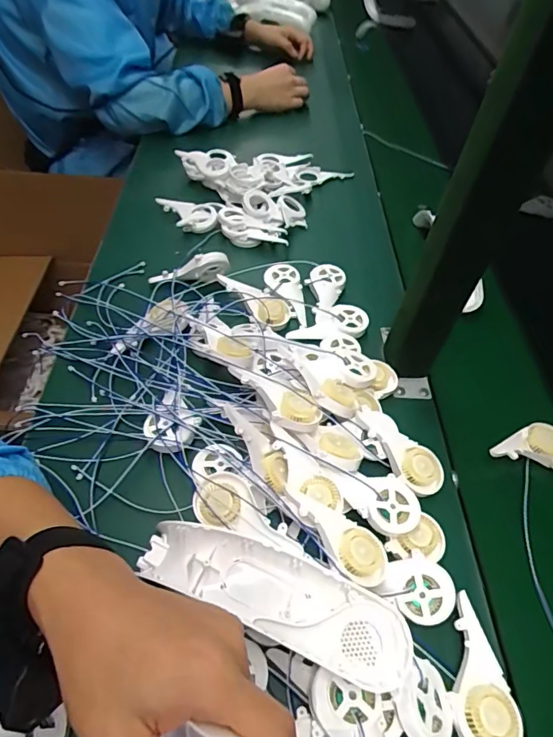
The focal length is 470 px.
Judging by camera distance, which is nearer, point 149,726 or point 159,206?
point 149,726

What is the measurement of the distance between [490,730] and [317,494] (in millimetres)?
182

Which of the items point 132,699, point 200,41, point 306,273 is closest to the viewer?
point 132,699

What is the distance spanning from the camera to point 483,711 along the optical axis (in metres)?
0.304

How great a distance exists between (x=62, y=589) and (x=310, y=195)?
0.620 m

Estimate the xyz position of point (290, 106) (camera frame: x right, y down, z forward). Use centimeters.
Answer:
(2.8, -50.1, 89.0)

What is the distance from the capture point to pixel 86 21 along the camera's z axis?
0.661 meters

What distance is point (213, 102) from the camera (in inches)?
31.64

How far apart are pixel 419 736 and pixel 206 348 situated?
321mm

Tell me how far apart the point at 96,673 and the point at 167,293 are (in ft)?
1.246

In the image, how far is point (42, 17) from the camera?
2.169 ft

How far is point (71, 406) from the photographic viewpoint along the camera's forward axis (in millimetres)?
426

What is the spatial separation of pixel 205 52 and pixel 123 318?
2.744 feet

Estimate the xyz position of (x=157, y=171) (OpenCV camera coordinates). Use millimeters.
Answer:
(-180, -299, 706)

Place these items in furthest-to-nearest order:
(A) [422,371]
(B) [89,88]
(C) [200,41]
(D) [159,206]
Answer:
(C) [200,41], (B) [89,88], (D) [159,206], (A) [422,371]

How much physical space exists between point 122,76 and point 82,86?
0.259 feet

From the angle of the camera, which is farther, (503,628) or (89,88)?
(89,88)

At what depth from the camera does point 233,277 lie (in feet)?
1.798

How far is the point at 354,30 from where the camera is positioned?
145.0cm

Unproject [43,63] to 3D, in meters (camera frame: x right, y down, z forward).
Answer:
(-0.377, -0.496, 0.756)

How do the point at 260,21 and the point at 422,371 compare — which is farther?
the point at 260,21

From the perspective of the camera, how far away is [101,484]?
1.279 ft

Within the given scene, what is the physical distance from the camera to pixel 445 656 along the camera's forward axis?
328 mm
